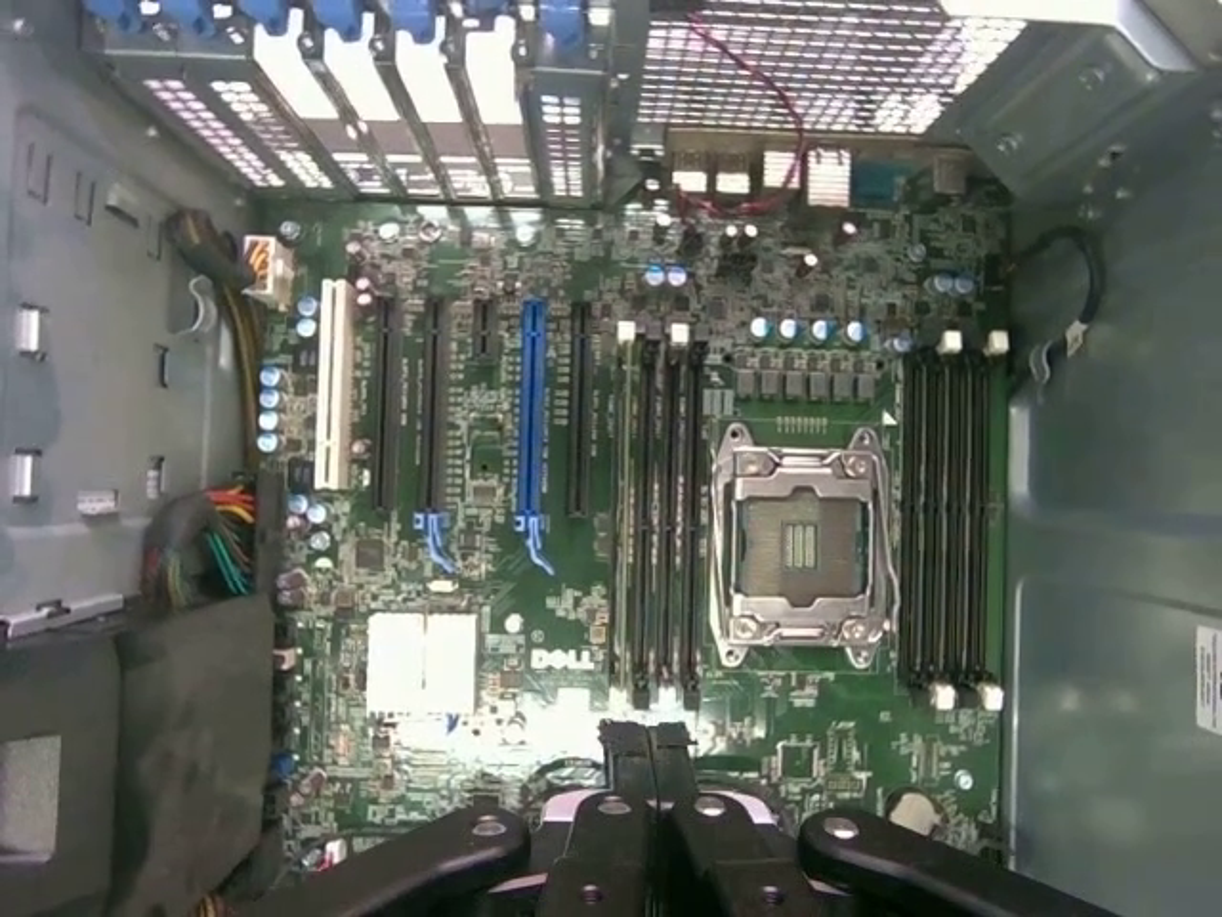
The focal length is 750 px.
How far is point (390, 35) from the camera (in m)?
0.214
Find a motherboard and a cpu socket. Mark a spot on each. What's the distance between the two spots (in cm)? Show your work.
Motherboard: at (638, 463), depth ≈ 32.4 cm
Cpu socket: at (799, 558), depth ≈ 32.3 cm
Difference across the image ≈ 8.0 cm
Depth difference = 32.4 - 32.3 = 0.1 cm
Distance = sqrt(difference across the image^2 + depth difference^2) = sqrt(8.0^2 + 0.1^2) = 8.0 cm
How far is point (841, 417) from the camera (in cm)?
32.8
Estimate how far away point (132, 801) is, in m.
0.208
